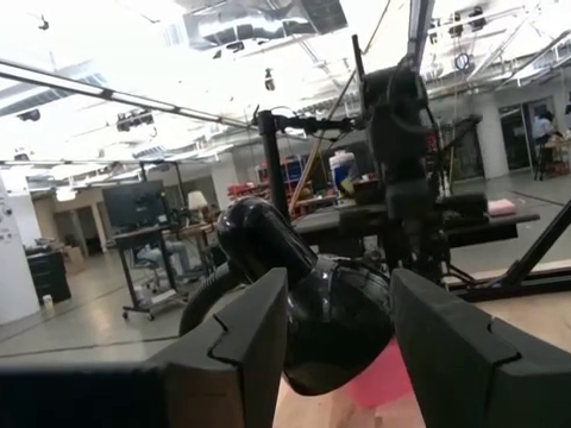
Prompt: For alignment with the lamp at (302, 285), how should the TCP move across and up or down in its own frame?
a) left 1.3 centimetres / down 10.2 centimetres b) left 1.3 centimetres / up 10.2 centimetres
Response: a)

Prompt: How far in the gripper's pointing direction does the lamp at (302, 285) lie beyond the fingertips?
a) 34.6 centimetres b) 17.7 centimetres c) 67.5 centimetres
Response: b)

